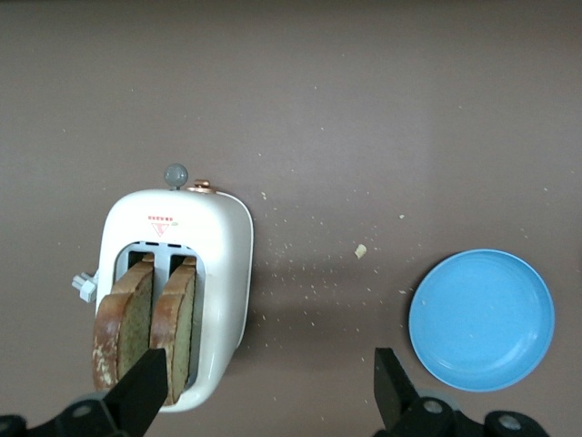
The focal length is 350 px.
Where should a highlight box go to cover the blue plate at x=482, y=311, right or left?
=> Right.
Which vertical line of a 3x3 composition grid lies closer to the blue plate at x=482, y=311: right or left?
=> Right.
